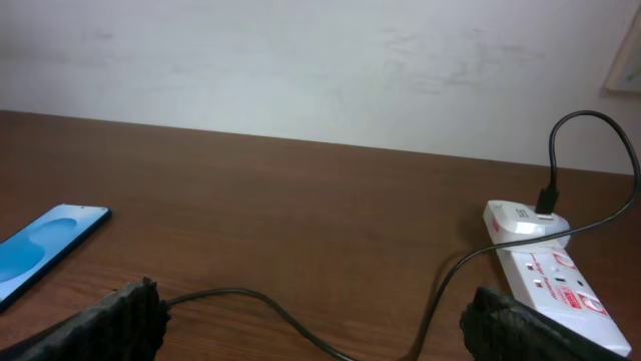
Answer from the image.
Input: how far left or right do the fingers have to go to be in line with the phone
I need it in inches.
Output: left by 11.8
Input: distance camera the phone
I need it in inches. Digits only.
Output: 13.7
